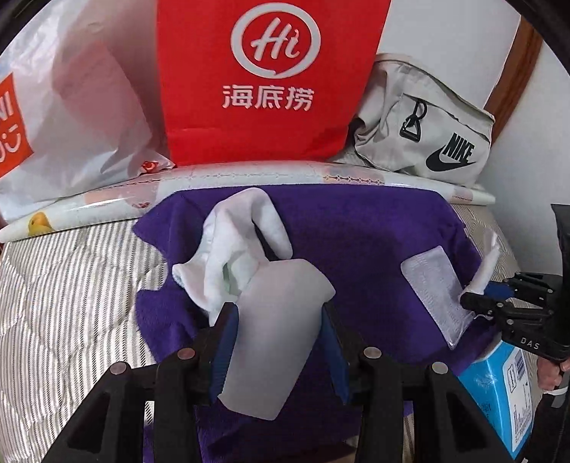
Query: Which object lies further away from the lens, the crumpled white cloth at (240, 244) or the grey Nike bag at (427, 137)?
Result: The grey Nike bag.
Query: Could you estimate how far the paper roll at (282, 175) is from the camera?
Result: ~0.224 metres.
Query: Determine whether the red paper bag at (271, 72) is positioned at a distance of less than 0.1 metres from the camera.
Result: Nope.
